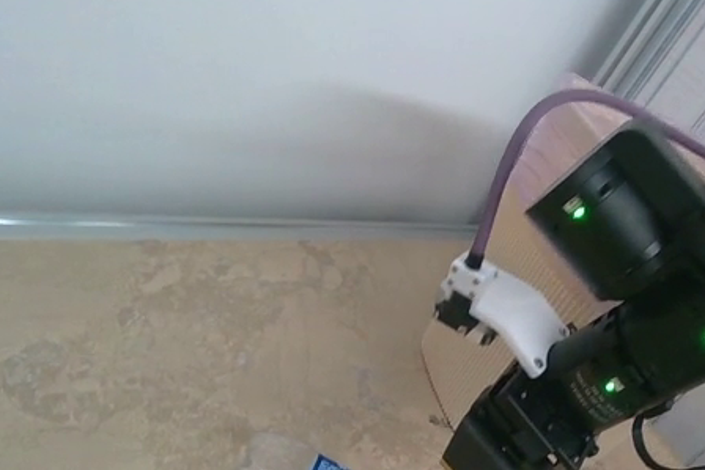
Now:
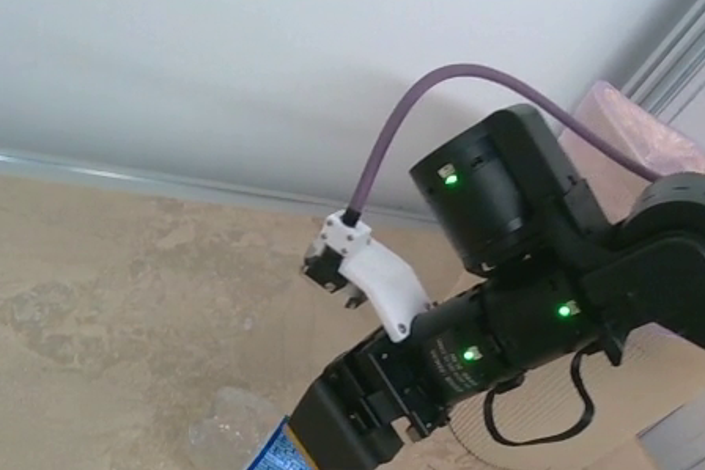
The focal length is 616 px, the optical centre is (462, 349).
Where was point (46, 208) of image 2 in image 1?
[29, 267]
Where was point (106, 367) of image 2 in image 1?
[102, 420]
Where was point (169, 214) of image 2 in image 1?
[153, 257]
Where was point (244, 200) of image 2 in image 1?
[228, 232]
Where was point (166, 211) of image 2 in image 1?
[149, 254]
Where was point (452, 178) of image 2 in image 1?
moved
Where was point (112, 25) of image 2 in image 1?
[74, 76]
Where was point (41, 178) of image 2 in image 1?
[22, 237]
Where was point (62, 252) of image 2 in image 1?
[48, 309]
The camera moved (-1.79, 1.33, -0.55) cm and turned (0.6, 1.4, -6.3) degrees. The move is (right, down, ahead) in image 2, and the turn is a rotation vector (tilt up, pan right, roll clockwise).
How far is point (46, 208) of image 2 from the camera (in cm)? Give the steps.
Same point in image 1: (29, 267)
Lens distortion: small
Without the rotation = (29, 267) rotated by (-0.6, -1.4, 6.3) degrees = (18, 224)
Shift in x = 18 - 46 = -28 px
Pixels from centre = 18 - 462 = -444 px
Depth = (focal length * move right - pixels from centre * move ahead) / shift = (616 * (-1.79) - (-444) * (-0.55)) / (-28) = (-1102.64 - 244.2) / (-28) = -1346.84 / (-28) = 48.1 cm
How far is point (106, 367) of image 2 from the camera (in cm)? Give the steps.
Same point in image 1: (102, 420)
Lens distortion: small
Without the rotation = (102, 420) rotated by (-0.6, -1.4, 6.3) degrees = (75, 386)
Shift in x = 75 - 106 = -31 px
Pixels from centre = 75 - 462 = -387 px
Depth = (focal length * move right - pixels from centre * move ahead) / shift = (616 * (-1.79) - (-387) * (-0.55)) / (-31) = (-1102.64 - 212.85) / (-31) = -1315.49 / (-31) = 42.4 cm
